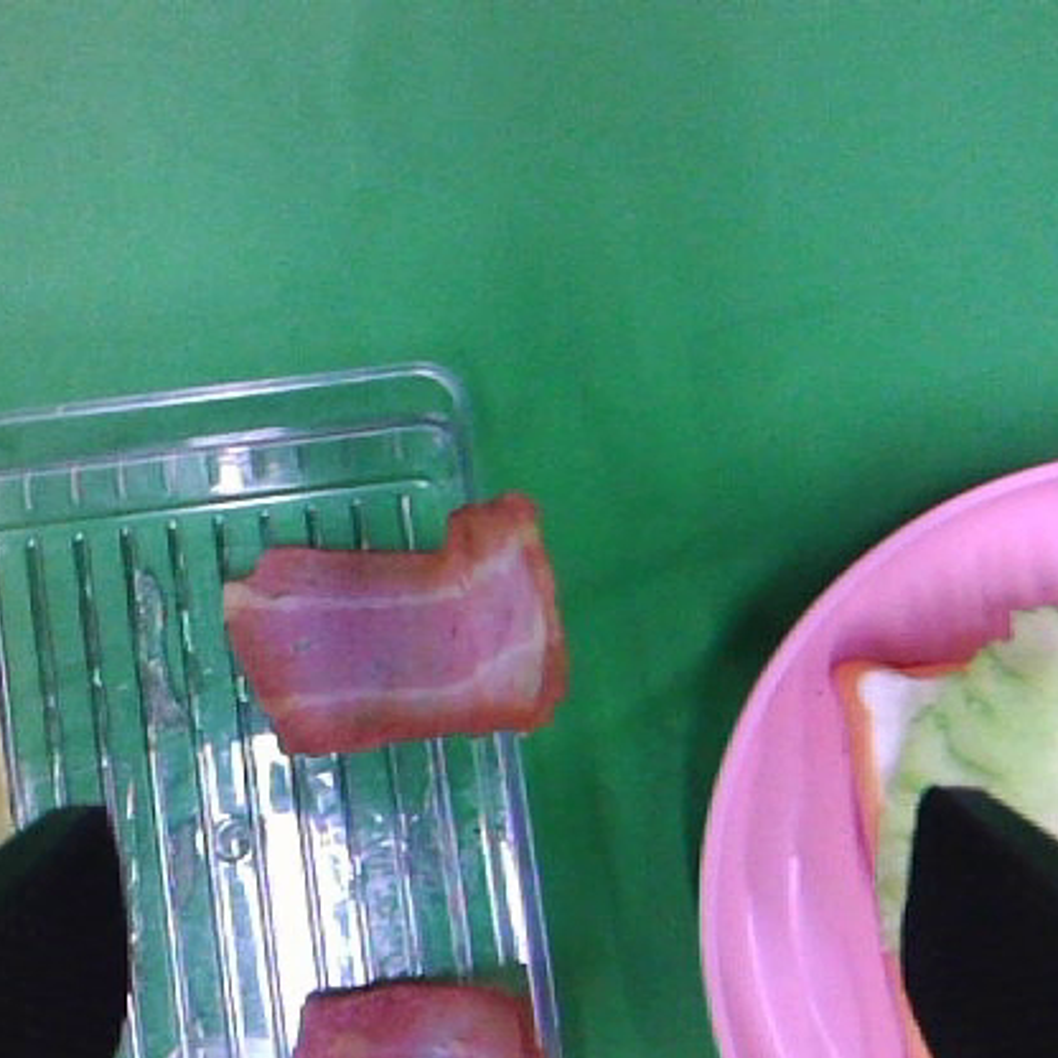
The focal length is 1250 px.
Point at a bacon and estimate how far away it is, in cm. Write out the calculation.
Location: (364, 649)
Edge pixels: (378, 552), (420, 735)
Size in pixels = sqrt((420 - 378)^2 + (735 - 552)^2) = 188 px
Physical size ≈ 4.4 cm
Distance from the camera = focal length * physical size / size in pixels = 1250 * 4.4 / 188 = 29.3 cm
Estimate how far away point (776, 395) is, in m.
0.310
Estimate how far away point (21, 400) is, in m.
0.302
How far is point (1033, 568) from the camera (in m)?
0.298
